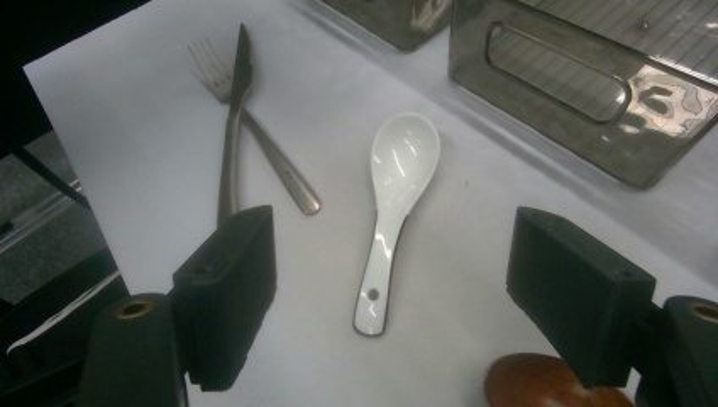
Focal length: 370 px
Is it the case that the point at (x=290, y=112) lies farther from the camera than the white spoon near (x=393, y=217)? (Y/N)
Y.
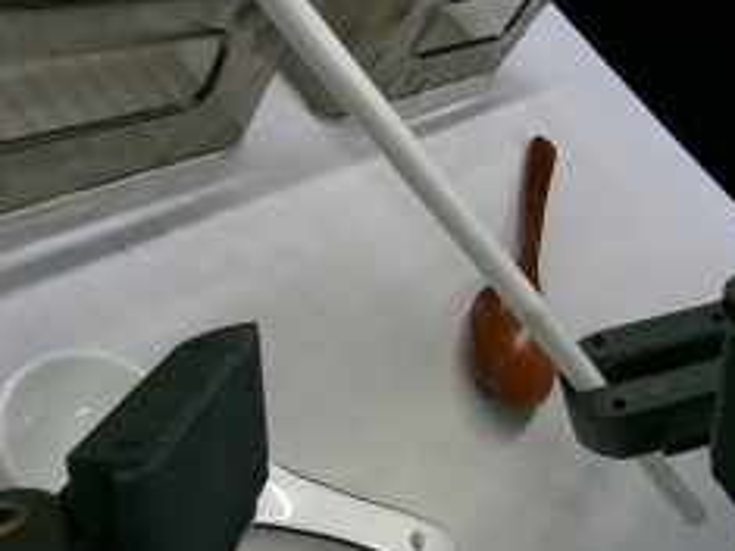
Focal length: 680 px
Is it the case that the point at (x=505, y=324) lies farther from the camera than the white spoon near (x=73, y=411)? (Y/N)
Y.
